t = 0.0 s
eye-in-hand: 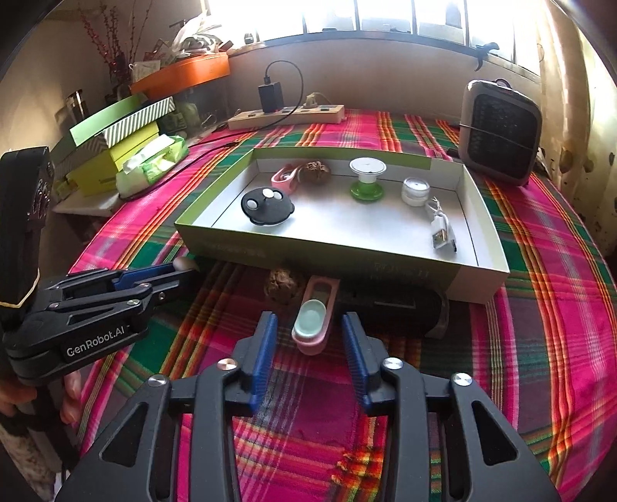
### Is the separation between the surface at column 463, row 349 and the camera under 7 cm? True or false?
false

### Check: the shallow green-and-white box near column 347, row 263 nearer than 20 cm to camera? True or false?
true

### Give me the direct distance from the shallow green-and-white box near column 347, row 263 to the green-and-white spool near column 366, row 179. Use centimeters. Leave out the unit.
10.3

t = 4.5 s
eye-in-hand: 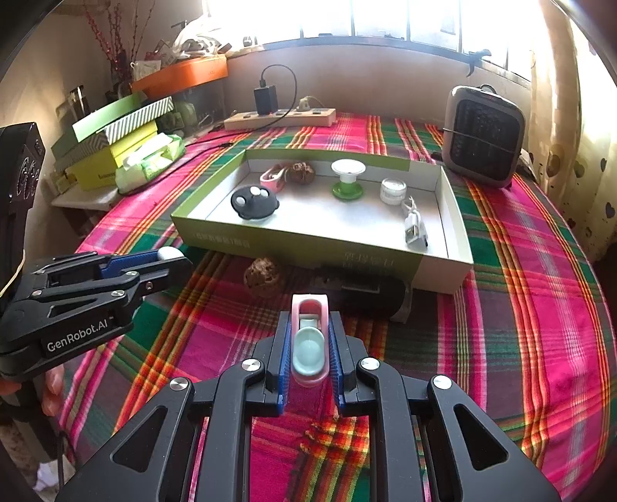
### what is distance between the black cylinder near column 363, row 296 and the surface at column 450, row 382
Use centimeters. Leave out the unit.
8.0

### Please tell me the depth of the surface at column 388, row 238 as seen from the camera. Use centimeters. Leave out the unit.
19.5

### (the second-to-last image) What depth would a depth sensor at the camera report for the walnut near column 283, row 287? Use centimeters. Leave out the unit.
13.0

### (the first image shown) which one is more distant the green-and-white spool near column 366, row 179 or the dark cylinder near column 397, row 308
green-and-white spool

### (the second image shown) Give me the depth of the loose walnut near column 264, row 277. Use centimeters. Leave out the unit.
14.7

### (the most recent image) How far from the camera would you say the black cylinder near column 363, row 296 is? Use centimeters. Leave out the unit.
13.8

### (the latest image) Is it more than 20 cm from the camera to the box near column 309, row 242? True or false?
false

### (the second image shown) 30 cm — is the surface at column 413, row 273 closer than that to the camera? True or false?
true

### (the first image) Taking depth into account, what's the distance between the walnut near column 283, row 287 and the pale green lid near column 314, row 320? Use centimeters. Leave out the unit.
2.5

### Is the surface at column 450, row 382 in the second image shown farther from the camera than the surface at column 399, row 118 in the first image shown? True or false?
false

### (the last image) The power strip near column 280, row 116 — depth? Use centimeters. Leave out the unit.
43.7

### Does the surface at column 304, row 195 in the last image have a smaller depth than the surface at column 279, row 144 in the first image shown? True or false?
true

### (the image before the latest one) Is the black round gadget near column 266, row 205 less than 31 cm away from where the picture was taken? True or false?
true

